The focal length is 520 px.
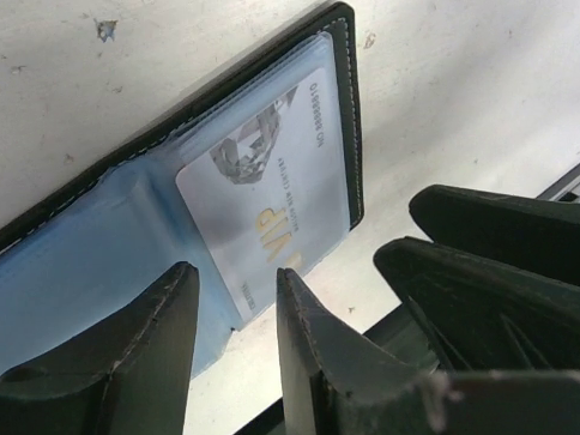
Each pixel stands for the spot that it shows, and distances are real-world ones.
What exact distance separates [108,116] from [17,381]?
72 mm

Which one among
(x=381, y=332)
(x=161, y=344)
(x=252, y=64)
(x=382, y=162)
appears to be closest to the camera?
(x=161, y=344)

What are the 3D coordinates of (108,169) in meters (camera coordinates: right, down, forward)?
(-0.045, -0.012, 0.126)

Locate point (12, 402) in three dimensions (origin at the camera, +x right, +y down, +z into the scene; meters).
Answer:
(-0.023, 0.015, 0.041)

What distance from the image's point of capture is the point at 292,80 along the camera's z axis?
5.69 inches

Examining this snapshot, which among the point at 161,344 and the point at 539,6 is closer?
the point at 161,344

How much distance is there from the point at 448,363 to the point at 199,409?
0.397ft

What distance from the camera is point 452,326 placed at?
0.155 meters

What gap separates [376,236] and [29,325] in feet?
0.571

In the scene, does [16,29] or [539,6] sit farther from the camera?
[539,6]

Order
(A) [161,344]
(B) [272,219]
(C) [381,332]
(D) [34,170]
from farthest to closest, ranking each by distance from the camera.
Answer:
(C) [381,332] > (B) [272,219] > (D) [34,170] > (A) [161,344]

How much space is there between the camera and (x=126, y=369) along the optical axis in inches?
2.92

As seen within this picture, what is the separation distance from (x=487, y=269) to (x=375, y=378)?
8.1 centimetres

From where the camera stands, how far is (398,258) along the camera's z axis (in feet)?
0.499

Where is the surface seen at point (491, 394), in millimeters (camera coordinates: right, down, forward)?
(13, 11, 33)

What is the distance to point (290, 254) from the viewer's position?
0.628 feet

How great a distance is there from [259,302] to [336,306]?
3.41 inches

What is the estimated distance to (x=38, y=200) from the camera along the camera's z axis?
0.391 ft

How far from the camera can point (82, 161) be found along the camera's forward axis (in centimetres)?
12.2

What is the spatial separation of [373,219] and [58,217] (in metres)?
0.158

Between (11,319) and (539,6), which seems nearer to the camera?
(11,319)

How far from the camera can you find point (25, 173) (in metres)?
0.113

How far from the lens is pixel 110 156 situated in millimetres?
126
